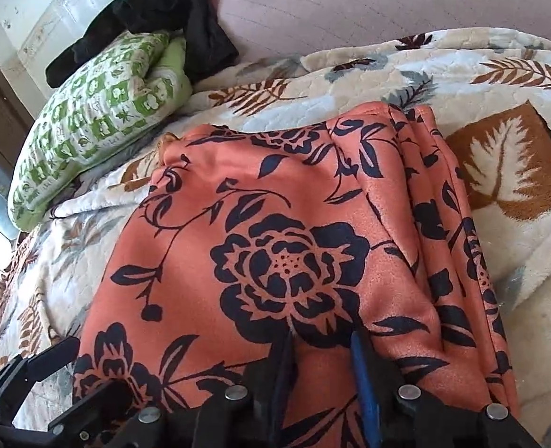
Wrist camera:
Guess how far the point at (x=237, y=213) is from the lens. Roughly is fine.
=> 16 cm
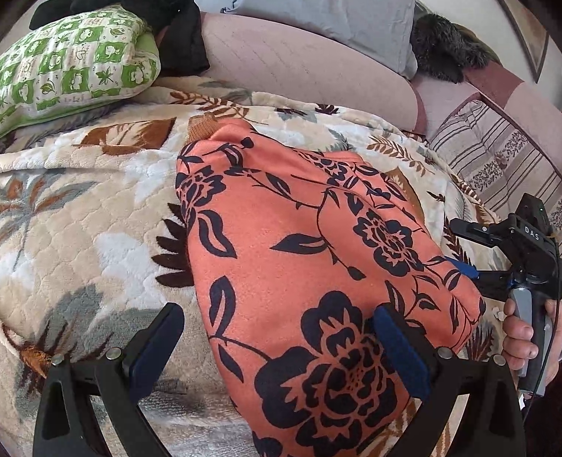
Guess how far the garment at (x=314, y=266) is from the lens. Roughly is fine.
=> 11 cm
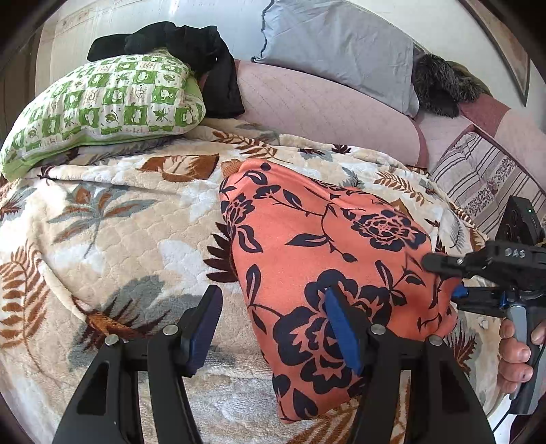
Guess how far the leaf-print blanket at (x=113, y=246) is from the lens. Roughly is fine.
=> 18 cm
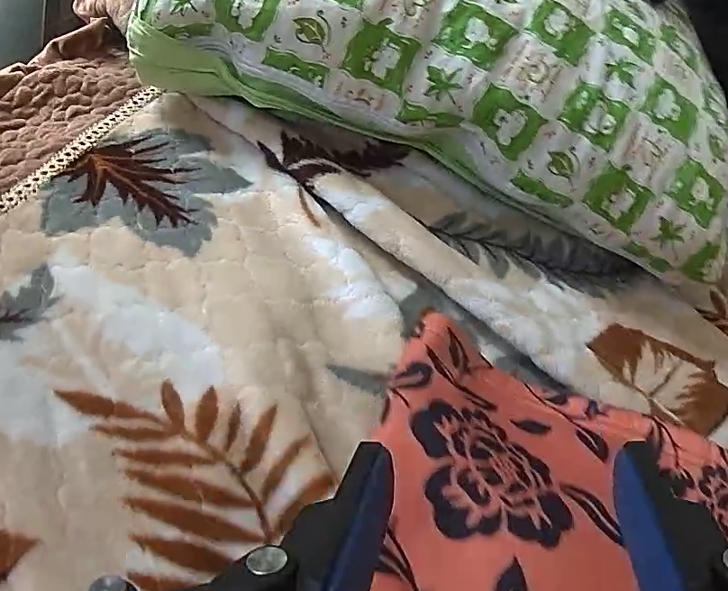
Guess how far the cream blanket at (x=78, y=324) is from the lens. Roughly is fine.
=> 26 cm
